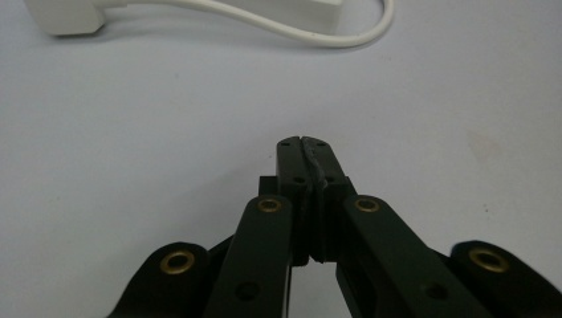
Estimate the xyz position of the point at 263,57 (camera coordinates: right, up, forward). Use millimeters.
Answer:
(-12, 67, 189)

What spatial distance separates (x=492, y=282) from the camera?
54 mm

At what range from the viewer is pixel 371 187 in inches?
6.08

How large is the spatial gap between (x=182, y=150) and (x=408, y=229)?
12.4 centimetres

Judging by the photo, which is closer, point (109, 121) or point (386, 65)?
point (109, 121)

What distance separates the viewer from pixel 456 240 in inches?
5.74

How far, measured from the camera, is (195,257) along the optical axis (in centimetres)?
6.1

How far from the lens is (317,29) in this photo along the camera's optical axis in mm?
200

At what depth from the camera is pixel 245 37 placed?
0.196m

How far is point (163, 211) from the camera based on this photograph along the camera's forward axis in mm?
141

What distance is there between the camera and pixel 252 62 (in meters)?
0.187

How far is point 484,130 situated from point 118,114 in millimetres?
219

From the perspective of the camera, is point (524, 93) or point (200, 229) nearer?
point (200, 229)

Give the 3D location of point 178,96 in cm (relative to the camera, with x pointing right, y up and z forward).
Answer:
(-6.1, 3.8, 17.1)

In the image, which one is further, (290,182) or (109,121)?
(109,121)

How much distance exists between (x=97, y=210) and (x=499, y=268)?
0.511 feet

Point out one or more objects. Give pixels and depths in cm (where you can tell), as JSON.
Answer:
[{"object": "cord", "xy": [312, 35]}, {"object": "plug", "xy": [68, 17], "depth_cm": 17.3}]

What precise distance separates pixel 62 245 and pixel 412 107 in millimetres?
203
